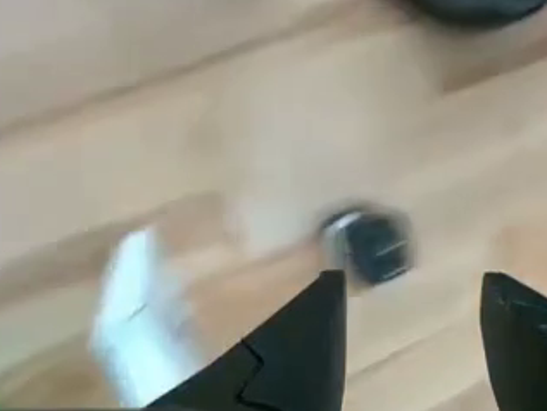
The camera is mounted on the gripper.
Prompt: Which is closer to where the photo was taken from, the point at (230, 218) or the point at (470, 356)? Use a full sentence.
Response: Depth-wise, of the point at (230, 218) and the point at (470, 356), the nearer is the point at (230, 218).

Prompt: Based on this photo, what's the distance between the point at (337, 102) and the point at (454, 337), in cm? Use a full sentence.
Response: The estimated distance from the point at (454, 337) to the point at (337, 102) is 16.2 cm.

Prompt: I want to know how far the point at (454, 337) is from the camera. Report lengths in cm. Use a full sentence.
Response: The point at (454, 337) has a depth from the camera of 33.4 cm.

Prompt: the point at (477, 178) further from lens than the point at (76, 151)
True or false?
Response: True

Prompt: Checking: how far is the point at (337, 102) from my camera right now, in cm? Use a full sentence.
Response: The camera sees the point at (337, 102) at a depth of 29.5 cm.

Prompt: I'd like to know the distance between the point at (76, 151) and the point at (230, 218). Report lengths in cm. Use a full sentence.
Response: The vector from the point at (76, 151) to the point at (230, 218) has a length of 7.7 cm.

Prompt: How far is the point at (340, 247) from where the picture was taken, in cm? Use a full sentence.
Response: The point at (340, 247) has a depth from the camera of 27.8 cm.

